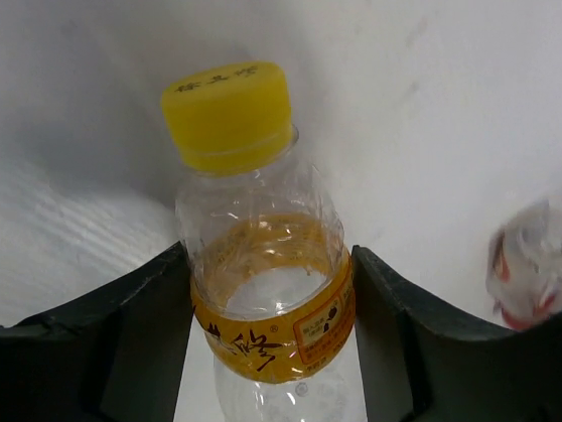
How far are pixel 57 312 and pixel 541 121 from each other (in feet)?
0.880

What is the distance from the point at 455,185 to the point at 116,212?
0.189 metres

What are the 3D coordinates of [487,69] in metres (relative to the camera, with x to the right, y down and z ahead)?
(0.102, -0.069, 0.190)

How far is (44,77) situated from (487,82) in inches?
7.55

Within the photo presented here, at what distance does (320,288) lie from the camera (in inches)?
4.52

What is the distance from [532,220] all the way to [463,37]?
0.540 ft

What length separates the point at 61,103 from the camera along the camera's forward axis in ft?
0.388

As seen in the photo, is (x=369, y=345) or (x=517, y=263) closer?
(x=369, y=345)

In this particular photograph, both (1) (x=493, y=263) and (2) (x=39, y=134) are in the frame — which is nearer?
(2) (x=39, y=134)

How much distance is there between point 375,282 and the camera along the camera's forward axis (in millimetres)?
103

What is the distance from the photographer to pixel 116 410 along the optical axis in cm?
8.0

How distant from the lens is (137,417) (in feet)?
0.295

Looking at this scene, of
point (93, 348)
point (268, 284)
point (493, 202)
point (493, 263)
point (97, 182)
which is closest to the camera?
point (93, 348)

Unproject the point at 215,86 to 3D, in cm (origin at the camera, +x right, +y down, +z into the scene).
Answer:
(-1.8, -3.3, 10.6)

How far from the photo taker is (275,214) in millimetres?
118

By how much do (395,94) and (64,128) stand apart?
13.0 centimetres

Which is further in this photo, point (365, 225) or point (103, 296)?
point (365, 225)

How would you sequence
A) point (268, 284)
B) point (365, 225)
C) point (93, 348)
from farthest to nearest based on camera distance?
point (365, 225)
point (268, 284)
point (93, 348)

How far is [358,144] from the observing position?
18.1 centimetres

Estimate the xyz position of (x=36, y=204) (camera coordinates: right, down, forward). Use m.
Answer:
(-0.081, -0.002, 0.133)

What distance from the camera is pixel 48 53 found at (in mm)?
110

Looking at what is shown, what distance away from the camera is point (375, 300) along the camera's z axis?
101 mm

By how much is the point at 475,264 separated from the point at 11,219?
30.6 centimetres
